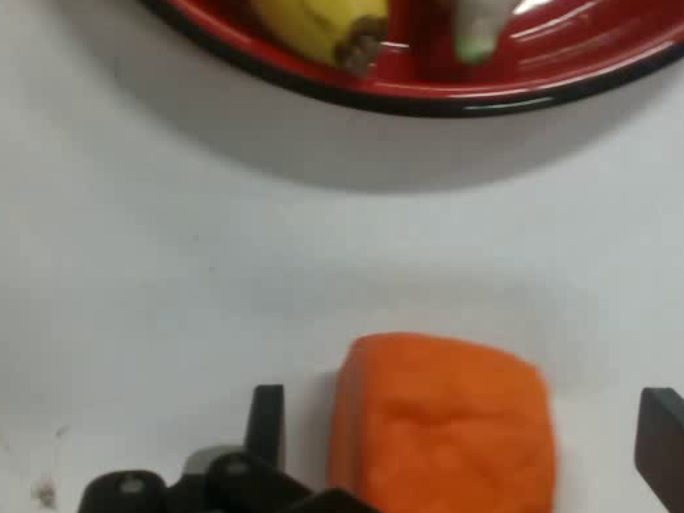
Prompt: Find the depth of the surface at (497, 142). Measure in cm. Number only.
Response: 24.5

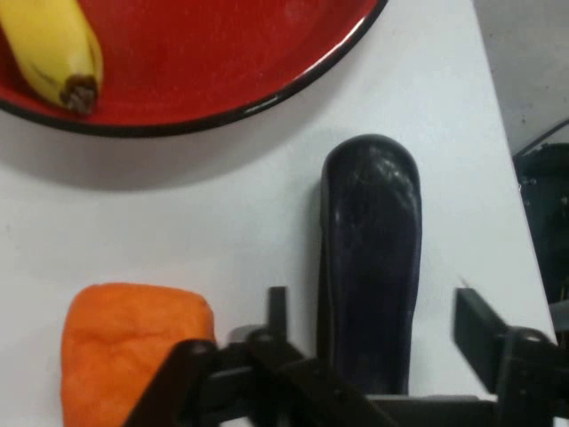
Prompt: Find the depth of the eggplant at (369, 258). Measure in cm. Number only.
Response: 21.1

